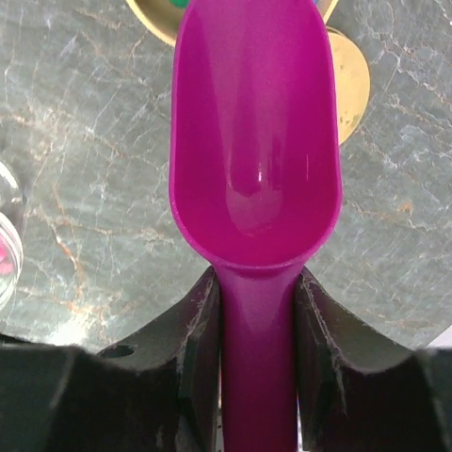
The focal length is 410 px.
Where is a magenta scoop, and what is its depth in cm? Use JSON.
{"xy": [255, 159], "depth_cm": 15.0}
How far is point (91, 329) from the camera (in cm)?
31.0
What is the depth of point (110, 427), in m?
0.042
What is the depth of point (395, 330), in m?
0.495
